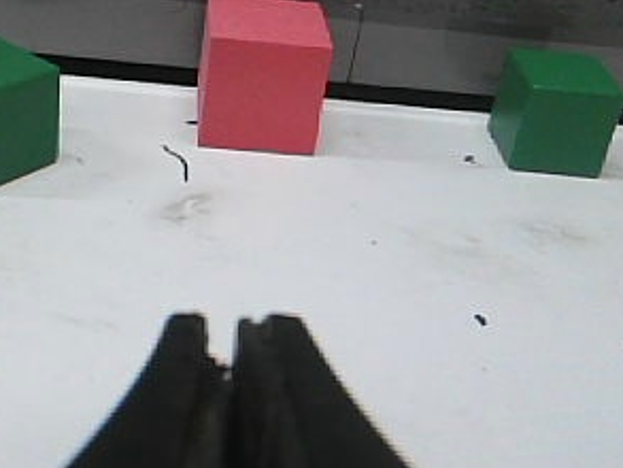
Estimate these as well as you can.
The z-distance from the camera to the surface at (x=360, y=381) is 0.39 m.
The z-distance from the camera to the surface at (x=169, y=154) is 0.50 m.
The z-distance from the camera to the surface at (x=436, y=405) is 0.38 m.
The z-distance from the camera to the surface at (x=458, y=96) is 0.60 m.
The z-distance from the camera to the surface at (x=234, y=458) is 0.11 m.
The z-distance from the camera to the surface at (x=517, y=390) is 0.40 m.
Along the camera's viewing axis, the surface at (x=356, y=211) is 0.49 m out.
